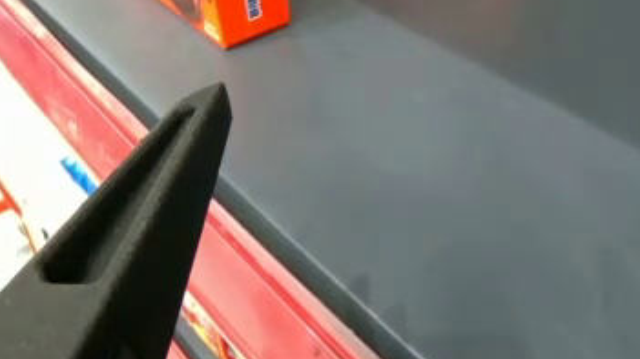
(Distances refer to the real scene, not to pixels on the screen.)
Let me check the distance from pixel column 588, row 338 to pixel column 423, row 287. -> about 5.0 centimeters
Distance between pixel column 53, row 348 and pixel column 613, row 186 please -> about 18.5 centimeters
Looking at this photo, would you say pixel column 555, row 338 is nearer to the camera than pixel column 53, row 348? -> no
In this picture, how far from the camera is pixel column 423, row 287? -> about 18.4 centimeters
